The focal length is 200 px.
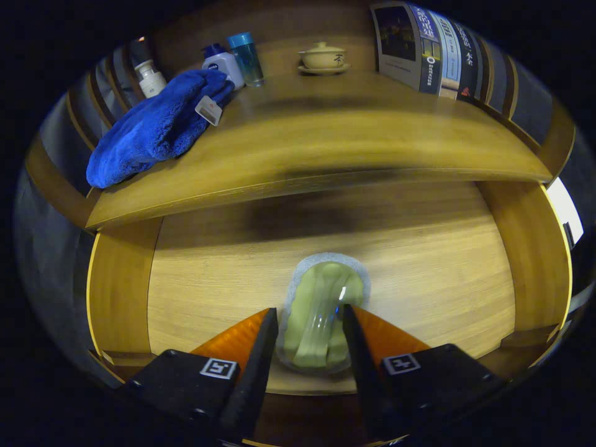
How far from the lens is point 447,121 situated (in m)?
0.13

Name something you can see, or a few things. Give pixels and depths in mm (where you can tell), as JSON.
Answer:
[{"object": "lidded cup", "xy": [322, 57]}, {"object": "white bottle", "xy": [223, 65]}, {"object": "drawer", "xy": [433, 248], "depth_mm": 194}, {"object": "blue cloth", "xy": [154, 130], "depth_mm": 114}, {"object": "green packet", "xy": [318, 310], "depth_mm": 148}, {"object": "blue tumbler", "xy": [246, 57]}]

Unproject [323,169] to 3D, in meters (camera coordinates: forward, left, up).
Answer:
(0.113, -0.015, 0.036)

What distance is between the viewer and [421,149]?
0.11 m

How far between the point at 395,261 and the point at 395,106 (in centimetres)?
18.7

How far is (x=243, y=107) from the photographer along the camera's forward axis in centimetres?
19.9

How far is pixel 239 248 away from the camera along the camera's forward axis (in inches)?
9.52

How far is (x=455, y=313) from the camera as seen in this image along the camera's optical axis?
0.15 m

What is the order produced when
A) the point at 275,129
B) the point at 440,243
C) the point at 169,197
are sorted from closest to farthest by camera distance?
the point at 169,197
the point at 275,129
the point at 440,243

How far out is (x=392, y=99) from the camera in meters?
0.16

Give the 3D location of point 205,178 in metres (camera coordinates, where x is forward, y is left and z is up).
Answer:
(0.129, 0.064, 0.036)

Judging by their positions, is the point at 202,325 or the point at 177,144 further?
the point at 202,325

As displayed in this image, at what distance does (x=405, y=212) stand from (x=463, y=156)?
0.13 metres

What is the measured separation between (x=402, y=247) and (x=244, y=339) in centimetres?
19.0

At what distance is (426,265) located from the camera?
0.19 metres

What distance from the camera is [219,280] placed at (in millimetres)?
223

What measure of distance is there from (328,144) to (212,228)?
8.17 inches

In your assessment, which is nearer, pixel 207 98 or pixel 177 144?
pixel 177 144
